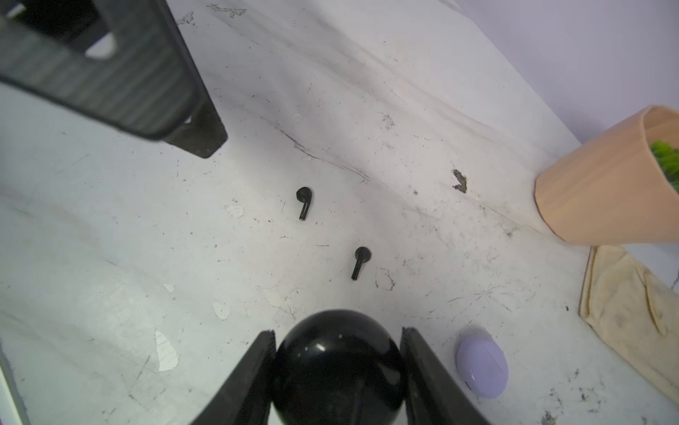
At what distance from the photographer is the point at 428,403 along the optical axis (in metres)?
0.069

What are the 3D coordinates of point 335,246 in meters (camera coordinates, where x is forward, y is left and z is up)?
(0.247, 0.000, -0.039)

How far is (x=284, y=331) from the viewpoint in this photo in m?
0.211

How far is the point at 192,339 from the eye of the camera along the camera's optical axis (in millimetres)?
193

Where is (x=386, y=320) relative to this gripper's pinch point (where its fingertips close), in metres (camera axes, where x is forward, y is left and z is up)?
(0.141, -0.051, -0.056)

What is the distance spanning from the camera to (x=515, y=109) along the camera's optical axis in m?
0.397

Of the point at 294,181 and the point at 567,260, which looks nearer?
the point at 294,181

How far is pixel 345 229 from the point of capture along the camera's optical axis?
0.256 metres

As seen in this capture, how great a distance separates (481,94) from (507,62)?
0.401 feet

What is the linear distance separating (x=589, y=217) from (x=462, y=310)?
0.602 feet

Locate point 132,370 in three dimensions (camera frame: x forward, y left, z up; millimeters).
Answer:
(178, 152, -115)

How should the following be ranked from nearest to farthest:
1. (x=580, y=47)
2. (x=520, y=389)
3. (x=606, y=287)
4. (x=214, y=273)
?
(x=214, y=273), (x=520, y=389), (x=606, y=287), (x=580, y=47)

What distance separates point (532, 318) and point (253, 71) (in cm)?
43.2

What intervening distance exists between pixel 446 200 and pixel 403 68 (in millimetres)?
202

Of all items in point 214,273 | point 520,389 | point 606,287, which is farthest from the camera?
point 606,287

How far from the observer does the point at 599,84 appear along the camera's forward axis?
38.3cm

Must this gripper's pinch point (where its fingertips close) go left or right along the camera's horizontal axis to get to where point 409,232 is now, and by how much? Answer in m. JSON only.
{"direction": "right", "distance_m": 0.086}

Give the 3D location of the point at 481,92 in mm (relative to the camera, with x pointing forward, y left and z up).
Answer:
(389, -238, 173)

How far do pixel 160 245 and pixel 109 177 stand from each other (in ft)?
0.254

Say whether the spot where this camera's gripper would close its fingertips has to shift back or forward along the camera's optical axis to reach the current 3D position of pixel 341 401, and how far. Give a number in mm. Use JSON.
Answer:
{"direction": "back", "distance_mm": 18}

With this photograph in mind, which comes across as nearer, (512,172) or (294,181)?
(294,181)

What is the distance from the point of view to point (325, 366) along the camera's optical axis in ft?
0.257

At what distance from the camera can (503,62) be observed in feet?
1.421

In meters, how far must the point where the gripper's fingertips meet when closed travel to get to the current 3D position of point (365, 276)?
0.155

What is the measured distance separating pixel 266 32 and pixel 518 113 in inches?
16.23

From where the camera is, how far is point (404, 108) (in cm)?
33.5

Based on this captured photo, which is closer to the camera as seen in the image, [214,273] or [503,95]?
[214,273]
